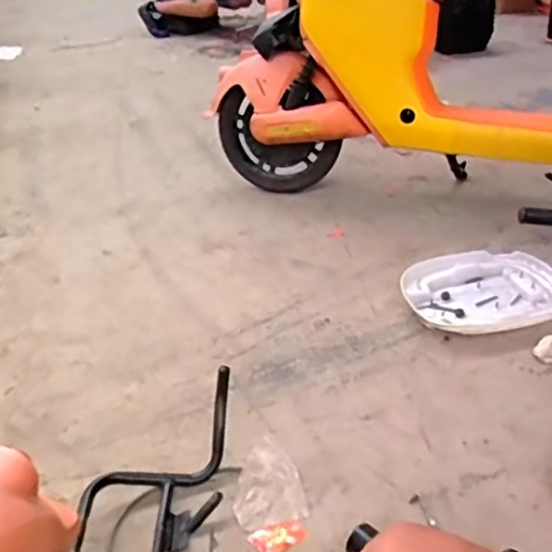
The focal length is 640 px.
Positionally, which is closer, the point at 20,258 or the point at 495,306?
the point at 495,306

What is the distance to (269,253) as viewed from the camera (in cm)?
160.2

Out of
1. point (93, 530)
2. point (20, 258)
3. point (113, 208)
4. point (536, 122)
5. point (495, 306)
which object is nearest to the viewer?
point (93, 530)

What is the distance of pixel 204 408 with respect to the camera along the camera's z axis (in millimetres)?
1161

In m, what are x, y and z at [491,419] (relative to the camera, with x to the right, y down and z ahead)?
(0.365, 0.241, 1.081)

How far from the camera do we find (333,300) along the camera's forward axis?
4.603ft

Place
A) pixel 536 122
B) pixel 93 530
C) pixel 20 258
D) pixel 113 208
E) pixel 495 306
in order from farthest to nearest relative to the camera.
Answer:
pixel 113 208 > pixel 20 258 > pixel 536 122 > pixel 495 306 > pixel 93 530

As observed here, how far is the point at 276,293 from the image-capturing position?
56.50 inches

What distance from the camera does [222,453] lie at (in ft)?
3.46

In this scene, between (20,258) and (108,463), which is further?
(20,258)

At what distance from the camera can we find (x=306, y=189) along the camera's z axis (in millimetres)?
1852

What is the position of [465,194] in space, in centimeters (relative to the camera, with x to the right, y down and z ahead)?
(55.1, -23.5, 181.0)

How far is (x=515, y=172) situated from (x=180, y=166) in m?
1.04

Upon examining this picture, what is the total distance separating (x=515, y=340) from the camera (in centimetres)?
124.2

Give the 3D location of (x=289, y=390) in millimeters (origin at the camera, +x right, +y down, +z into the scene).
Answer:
(27, 202, 1185)

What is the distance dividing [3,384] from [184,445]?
402 mm

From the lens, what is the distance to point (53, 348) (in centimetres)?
135.2

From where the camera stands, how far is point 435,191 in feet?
6.04

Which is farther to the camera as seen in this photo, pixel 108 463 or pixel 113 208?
pixel 113 208

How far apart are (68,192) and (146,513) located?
3.964 ft

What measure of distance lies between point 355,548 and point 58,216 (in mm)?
1314

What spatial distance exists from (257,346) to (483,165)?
3.196 feet

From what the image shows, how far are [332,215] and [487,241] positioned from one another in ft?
1.37
